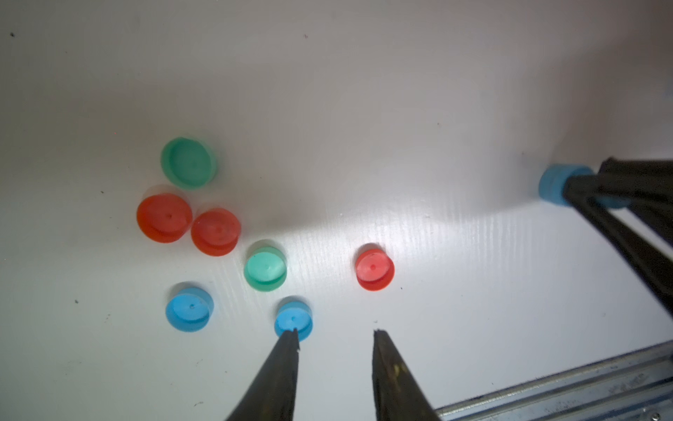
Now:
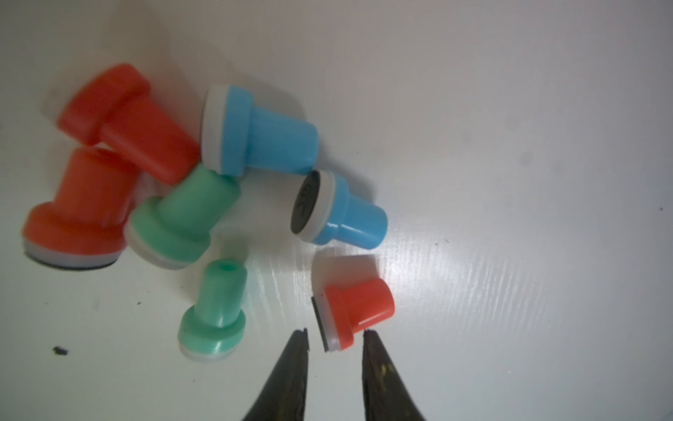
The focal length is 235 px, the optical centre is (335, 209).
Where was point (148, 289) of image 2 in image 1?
out of view
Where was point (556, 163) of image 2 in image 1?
out of view
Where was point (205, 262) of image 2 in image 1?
out of view
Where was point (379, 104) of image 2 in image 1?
out of view
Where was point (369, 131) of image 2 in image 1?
out of view
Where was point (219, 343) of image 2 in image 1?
out of view
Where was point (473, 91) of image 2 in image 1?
out of view
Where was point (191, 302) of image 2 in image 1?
out of view
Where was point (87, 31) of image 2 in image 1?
out of view
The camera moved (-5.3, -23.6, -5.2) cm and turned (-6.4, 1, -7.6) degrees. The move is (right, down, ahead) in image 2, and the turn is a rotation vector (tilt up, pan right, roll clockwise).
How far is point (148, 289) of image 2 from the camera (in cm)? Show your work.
Same point in image 1: out of view, so can't triangulate
Depth ≈ 11.2 cm
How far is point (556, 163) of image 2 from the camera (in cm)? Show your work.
Same point in image 1: out of view, so can't triangulate
Depth ≈ 10.6 cm
